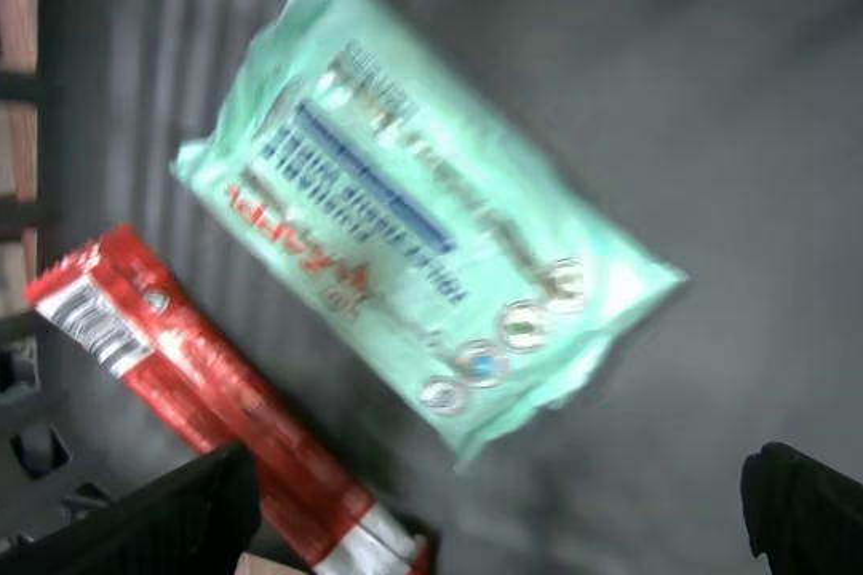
Which side of the red wrapper seen at (205, 417) is the inner side, facing the mint pouch seen at (427, 240), in the image, right or left?
Answer:
right
A crop window is centered on the red wrapper seen at (205, 417). To re-center it on the mint pouch seen at (427, 240), which way should it slide, left or right?
Answer:
right
